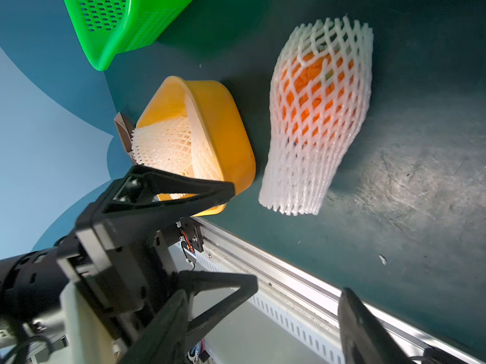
Query: From the hand camera, give the orange near <314, 73>'s vertical offset from the gripper centerline.
Result: 0.071 m up
Query: Which way is the yellow tray near <229, 130> from the gripper, left or right?
Result: Left
Query: Along the gripper's pointing direction, how far is the fingertip plane from the orange near <314, 73>?
Result: 0.104 m
Query: From the fingertips, how far forward (along the gripper axis) is the yellow tray near <229, 130>?
Result: 0.213 m
Query: How far apart sideways are the gripper tips and the orange near <314, 73>, and in what direction?
Result: 0.036 m right
